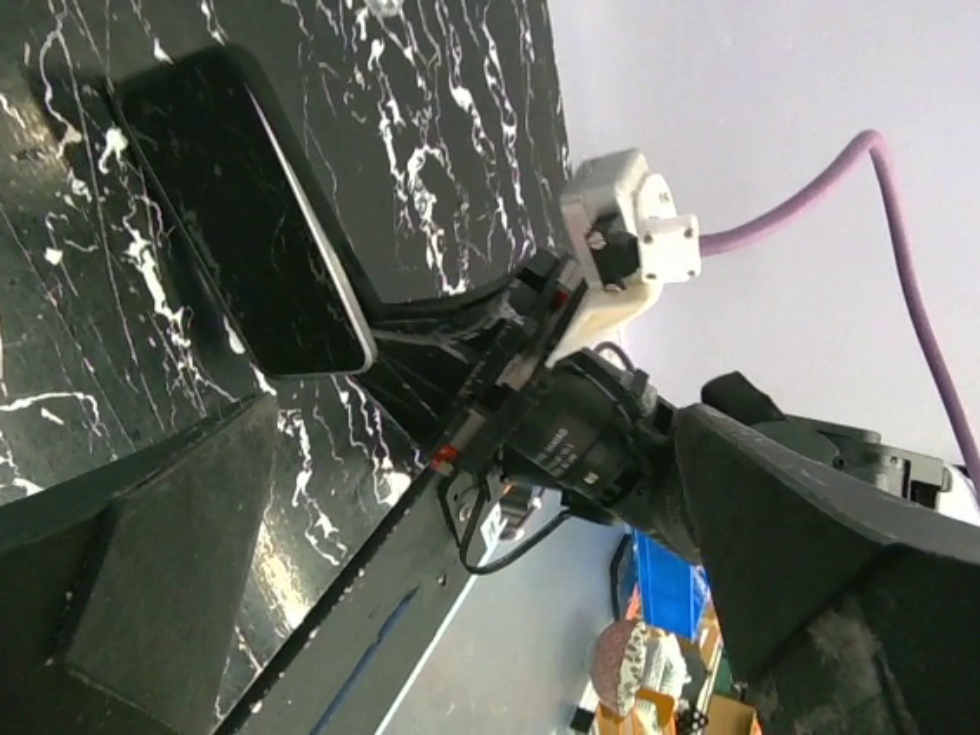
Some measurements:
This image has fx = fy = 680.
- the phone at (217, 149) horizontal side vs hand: left
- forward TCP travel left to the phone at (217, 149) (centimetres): 15
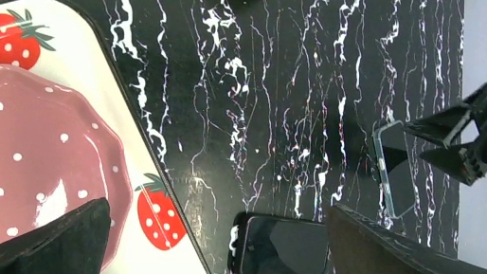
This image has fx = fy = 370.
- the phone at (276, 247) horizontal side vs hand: right
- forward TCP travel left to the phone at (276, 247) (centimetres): 13
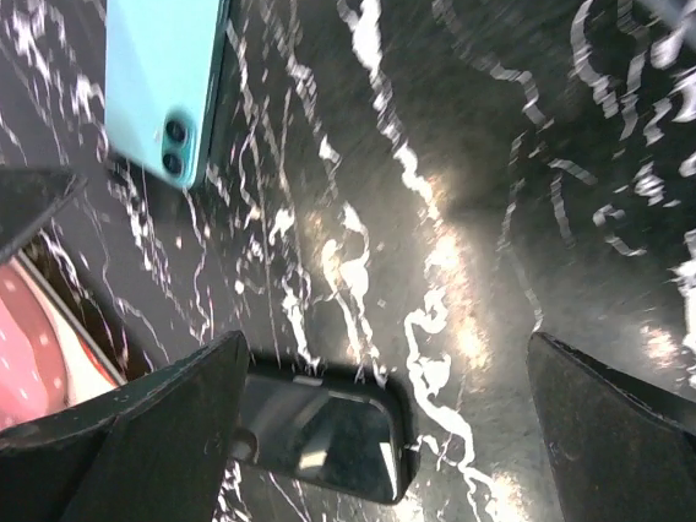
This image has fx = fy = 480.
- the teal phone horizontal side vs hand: left
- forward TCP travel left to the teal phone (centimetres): 16
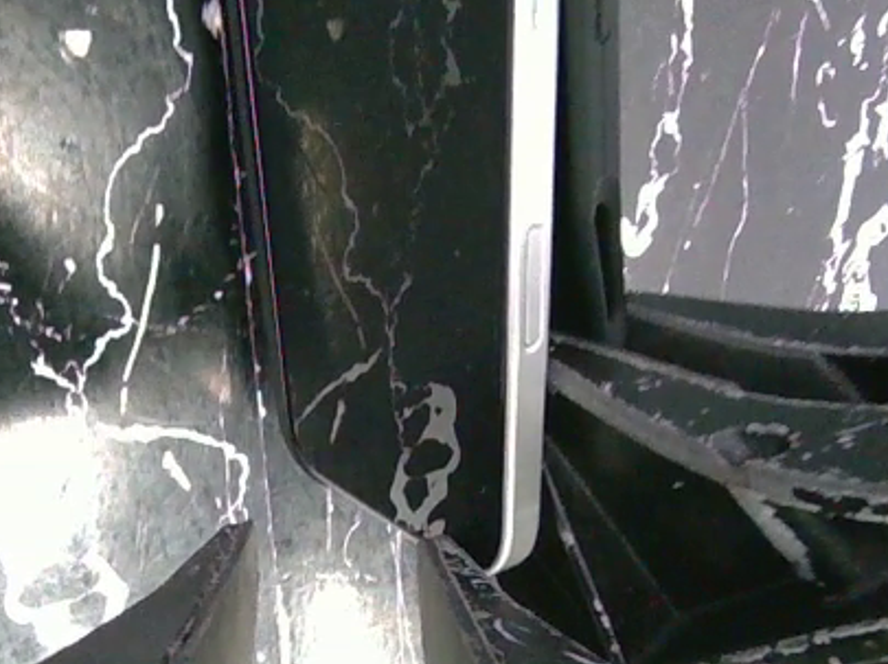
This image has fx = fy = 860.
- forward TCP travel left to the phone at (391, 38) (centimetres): 4
